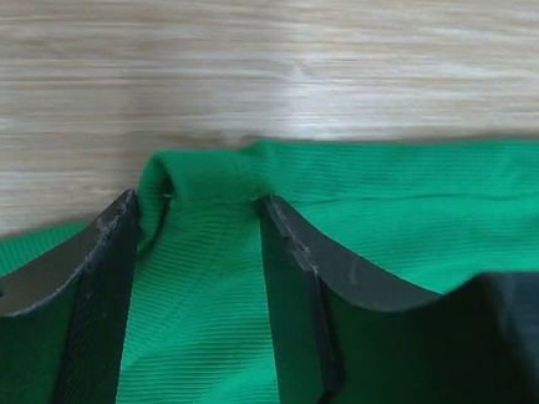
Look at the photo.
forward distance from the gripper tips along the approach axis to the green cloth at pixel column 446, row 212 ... 0.9 cm.
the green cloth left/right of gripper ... Right.
